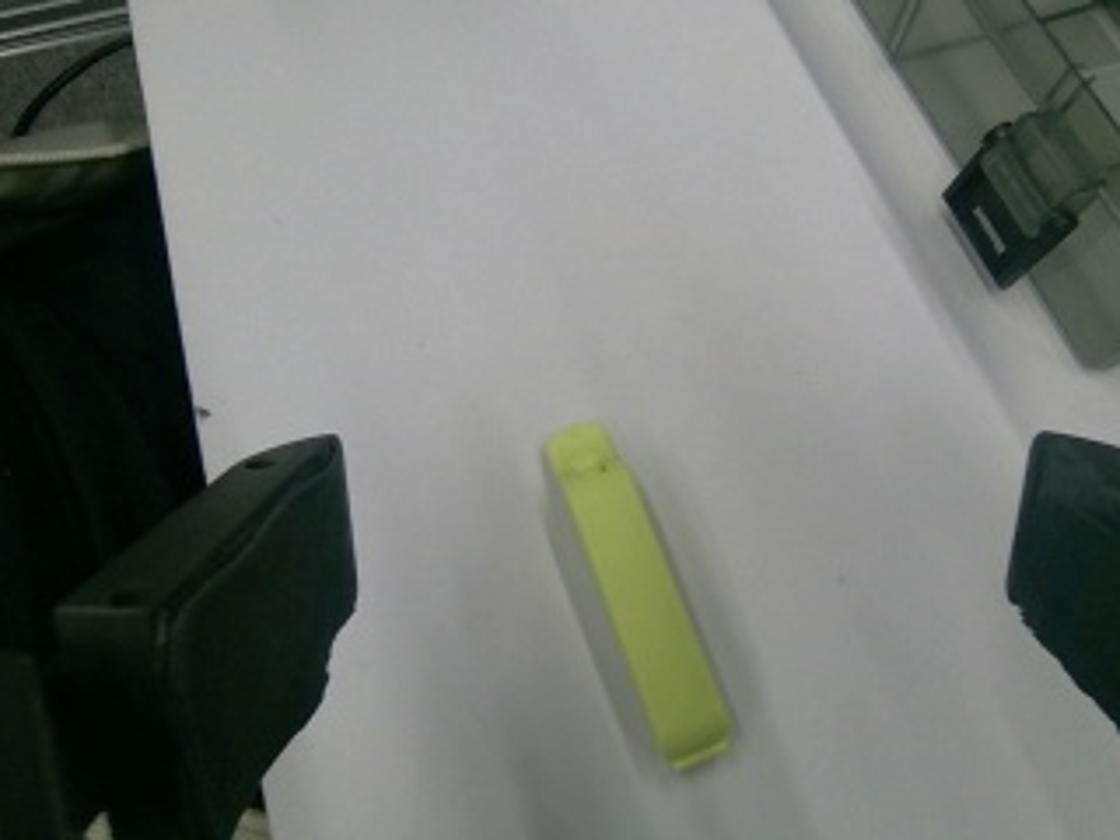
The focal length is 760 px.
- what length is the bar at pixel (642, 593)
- 0.066 meters.
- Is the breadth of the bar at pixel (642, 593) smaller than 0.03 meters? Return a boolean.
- True
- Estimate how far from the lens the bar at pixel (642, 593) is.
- 0.142 meters.
